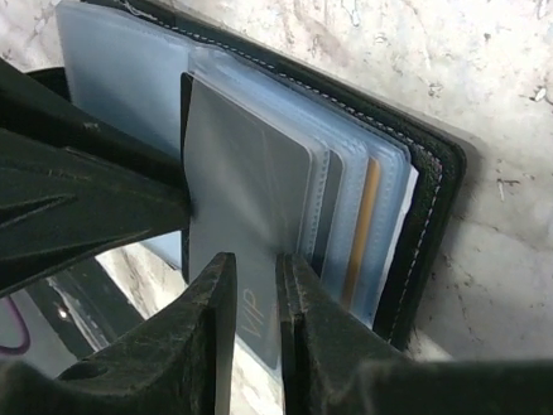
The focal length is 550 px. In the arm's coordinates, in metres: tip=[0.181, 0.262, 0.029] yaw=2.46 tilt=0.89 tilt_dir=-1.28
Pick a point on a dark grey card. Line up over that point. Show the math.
Dark grey card: pixel (248, 165)
Where the gripper would land: (310, 237)
Gap right in the picture ≈ -0.010 m
Gap up in the picture ≈ 0.024 m
Picture right, in the arm's axes = (cos(yaw), sin(yaw)) = (cos(2.46), sin(2.46)) = (-0.777, 0.630)
Picture up, in the arm's axes = (-sin(yaw), cos(yaw)) = (-0.630, -0.777)
Move = gap right · picture right + gap up · picture up = -0.010 · (-0.777, 0.630) + 0.024 · (-0.630, -0.777) = (-0.007, -0.025) m
Target = tip + move = (0.181, 0.262) + (-0.007, -0.025) = (0.174, 0.237) m
Length of the move = √((-0.007)² + (-0.025)²) = 0.026 m
Lined up before moving (within 0.02 m)? 0.026 ≥ 0.02, so no
